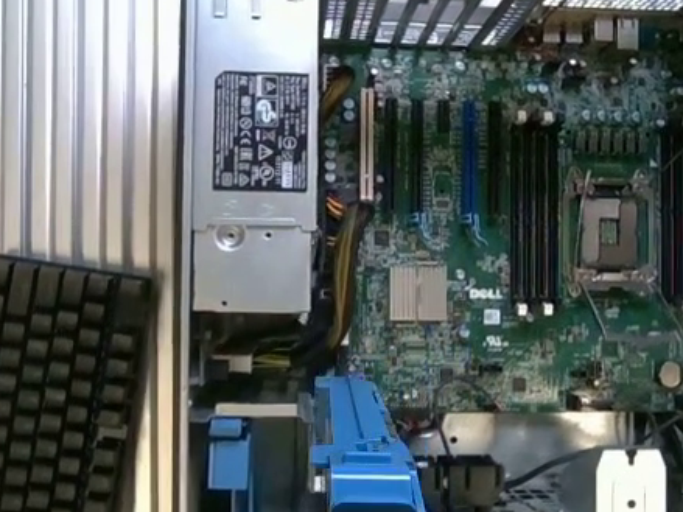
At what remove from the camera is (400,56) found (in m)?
0.491

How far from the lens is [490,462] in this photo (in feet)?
1.358

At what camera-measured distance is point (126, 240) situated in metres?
0.484

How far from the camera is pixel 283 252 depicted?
1.073 ft

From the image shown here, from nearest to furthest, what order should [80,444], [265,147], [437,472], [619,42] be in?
1. [265,147]
2. [437,472]
3. [80,444]
4. [619,42]

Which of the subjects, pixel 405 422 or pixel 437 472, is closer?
pixel 437 472

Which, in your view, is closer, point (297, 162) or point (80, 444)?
point (297, 162)

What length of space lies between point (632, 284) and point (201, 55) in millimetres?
369

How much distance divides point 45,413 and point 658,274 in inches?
19.18

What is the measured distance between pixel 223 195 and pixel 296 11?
0.107 metres

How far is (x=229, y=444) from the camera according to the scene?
0.331 metres

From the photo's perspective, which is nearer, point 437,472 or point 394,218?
point 437,472

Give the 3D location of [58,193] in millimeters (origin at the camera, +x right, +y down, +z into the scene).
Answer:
(-225, -49, 479)

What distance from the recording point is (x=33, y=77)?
0.483 m

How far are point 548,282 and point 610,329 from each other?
2.53 inches

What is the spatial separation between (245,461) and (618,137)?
383 millimetres

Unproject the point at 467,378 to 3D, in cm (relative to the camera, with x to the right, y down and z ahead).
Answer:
(9.9, 9.7, 48.1)

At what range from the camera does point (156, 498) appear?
470 millimetres

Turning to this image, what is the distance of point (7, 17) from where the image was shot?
0.484m

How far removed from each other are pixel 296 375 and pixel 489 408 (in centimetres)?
16.8

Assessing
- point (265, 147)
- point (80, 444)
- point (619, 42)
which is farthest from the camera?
point (619, 42)

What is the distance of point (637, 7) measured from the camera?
460mm

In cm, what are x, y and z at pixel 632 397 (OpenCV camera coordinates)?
(23.3, 11.4, 49.2)
